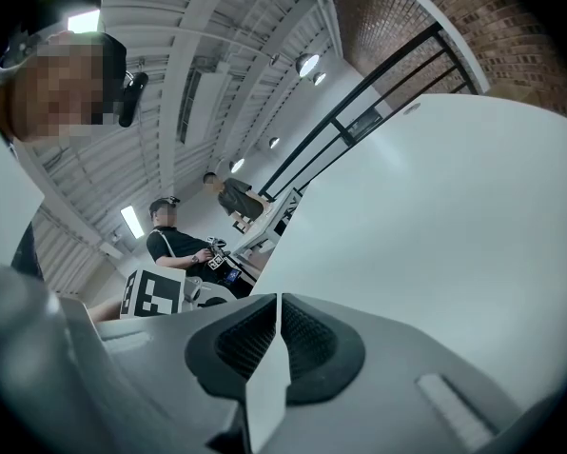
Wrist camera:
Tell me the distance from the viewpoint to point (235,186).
1.51 m
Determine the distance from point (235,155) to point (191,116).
3.61 m
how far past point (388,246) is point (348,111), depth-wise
3.49 m
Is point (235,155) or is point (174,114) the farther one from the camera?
Point (235,155)
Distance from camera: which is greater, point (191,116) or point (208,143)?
Point (208,143)
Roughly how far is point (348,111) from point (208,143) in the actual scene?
4.34 m
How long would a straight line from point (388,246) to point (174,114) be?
2.56 m
